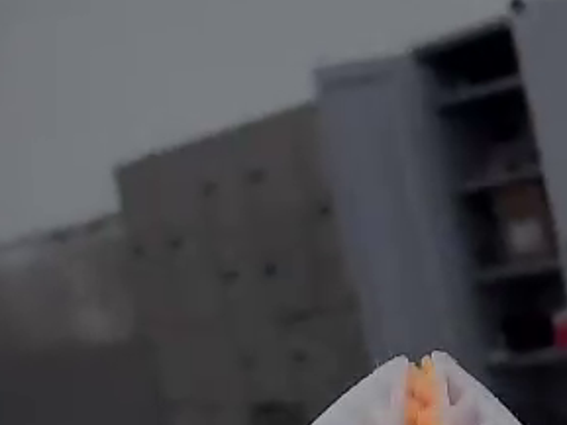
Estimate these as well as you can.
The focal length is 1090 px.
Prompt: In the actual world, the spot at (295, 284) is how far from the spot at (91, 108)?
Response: 164 cm.

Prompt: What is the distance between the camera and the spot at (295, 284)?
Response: 418 cm.

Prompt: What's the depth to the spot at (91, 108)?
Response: 522 cm.

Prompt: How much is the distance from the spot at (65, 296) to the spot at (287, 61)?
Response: 207 cm.

